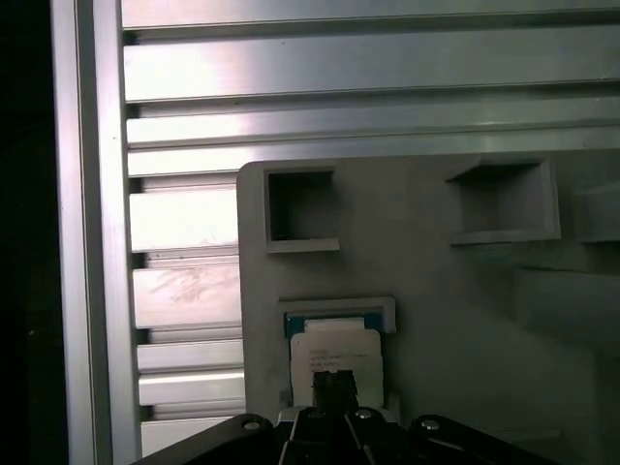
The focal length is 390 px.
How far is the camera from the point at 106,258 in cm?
20.1

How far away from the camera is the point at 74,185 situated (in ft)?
0.657

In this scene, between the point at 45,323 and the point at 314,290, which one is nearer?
the point at 314,290

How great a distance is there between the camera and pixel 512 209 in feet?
0.607

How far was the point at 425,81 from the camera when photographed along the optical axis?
0.677ft

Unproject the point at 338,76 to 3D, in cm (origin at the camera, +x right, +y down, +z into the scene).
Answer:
(1.6, -8.7, 20.6)

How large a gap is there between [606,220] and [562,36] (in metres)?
0.106

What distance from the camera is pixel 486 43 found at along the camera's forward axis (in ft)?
0.681

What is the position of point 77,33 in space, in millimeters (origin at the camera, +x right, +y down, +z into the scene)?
(-124, -110, 204)

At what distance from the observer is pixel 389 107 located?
20.7 centimetres

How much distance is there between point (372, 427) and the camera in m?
0.105

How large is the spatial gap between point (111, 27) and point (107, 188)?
87 mm

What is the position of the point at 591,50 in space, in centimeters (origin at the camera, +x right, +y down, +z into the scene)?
(15.5, -10.3, 20.9)

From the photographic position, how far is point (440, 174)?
199 millimetres

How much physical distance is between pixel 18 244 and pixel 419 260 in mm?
1213

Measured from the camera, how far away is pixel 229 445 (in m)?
0.091

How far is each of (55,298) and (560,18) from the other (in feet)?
4.000

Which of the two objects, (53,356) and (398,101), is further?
(53,356)

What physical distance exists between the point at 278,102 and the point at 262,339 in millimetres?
125

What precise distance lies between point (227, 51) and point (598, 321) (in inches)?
8.35
